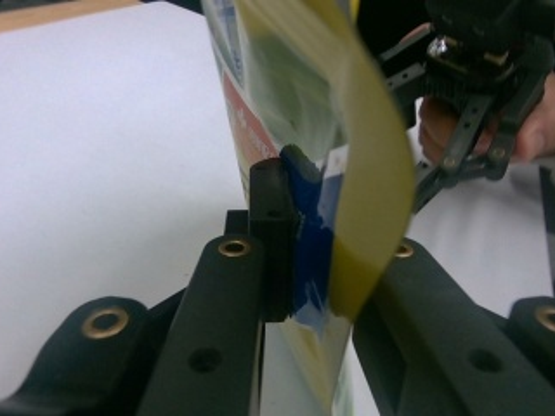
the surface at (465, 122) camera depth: 202 millimetres
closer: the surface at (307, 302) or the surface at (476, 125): The surface at (307, 302)
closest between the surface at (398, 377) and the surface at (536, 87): The surface at (398, 377)
